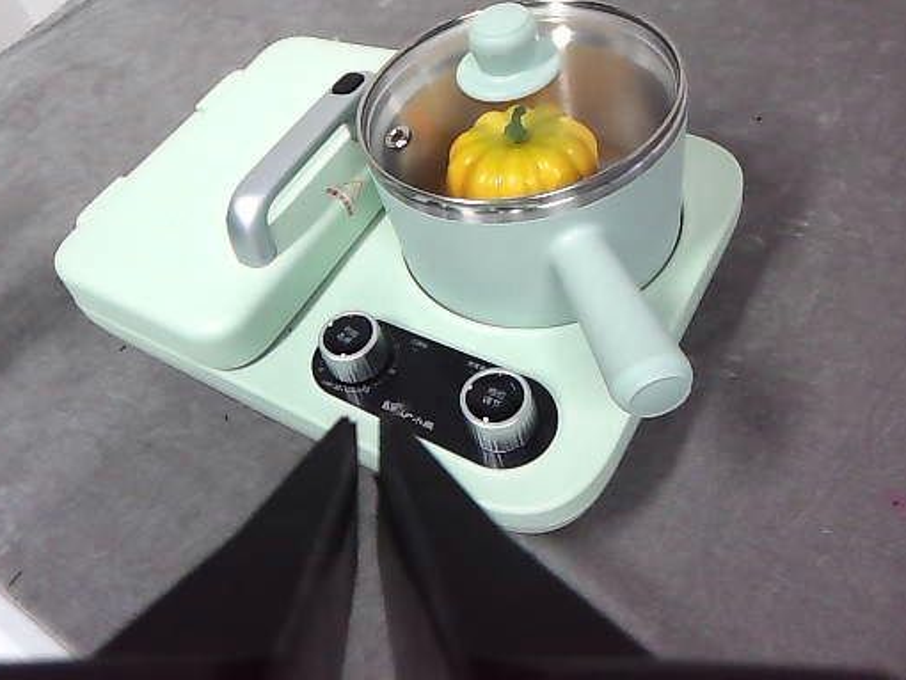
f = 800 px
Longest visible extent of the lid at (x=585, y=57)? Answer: It's about 6.1 in long.
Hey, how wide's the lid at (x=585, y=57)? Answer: About 3.9 in across.
